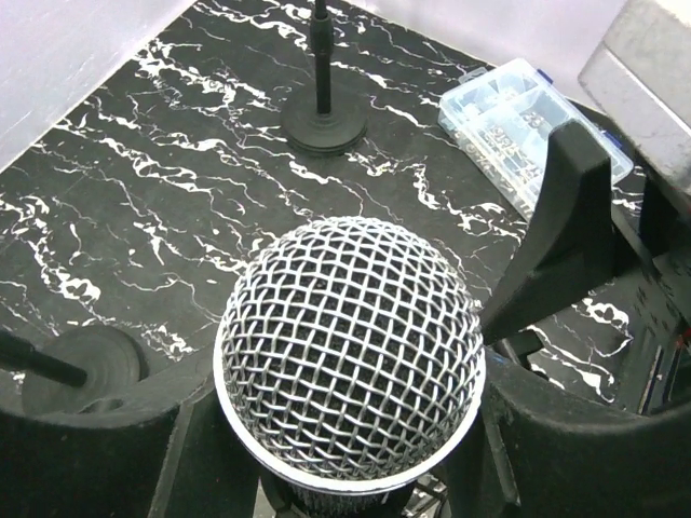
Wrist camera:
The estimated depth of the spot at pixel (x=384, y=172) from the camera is 56.2 cm.
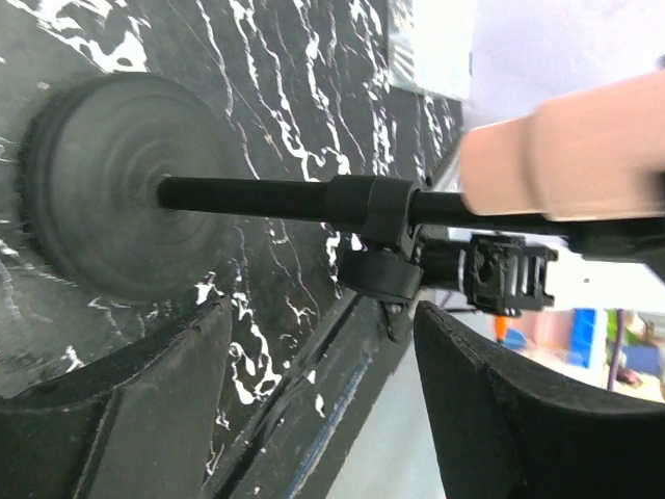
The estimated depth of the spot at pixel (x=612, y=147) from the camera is 9.4 cm.
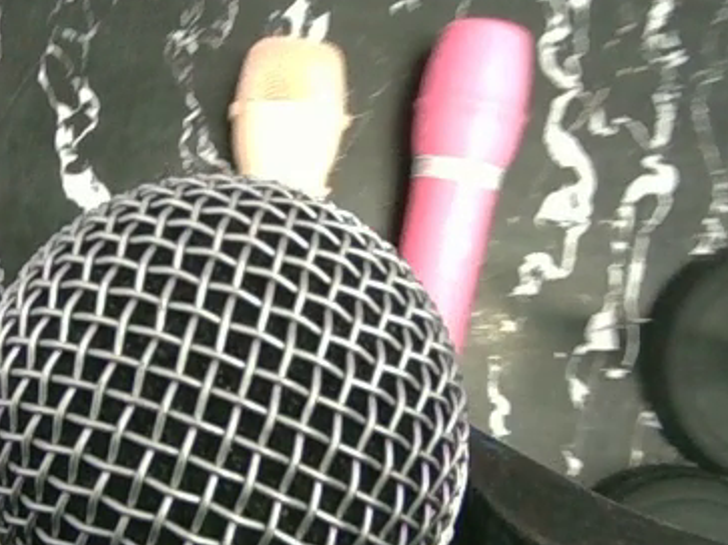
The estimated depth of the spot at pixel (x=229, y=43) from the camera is 38.7 cm.
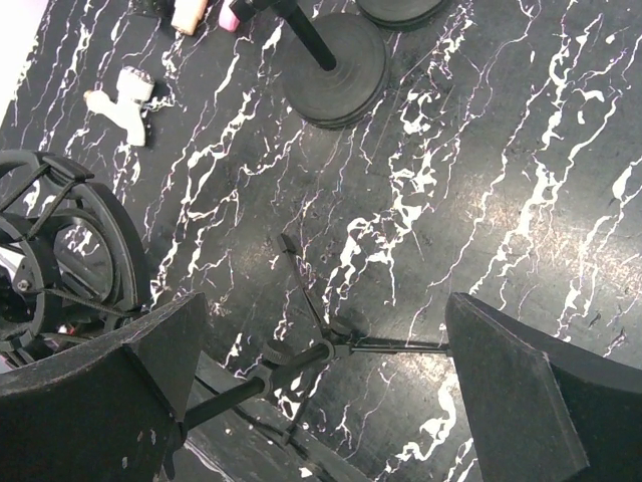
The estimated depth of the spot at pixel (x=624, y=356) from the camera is 33.7 cm.
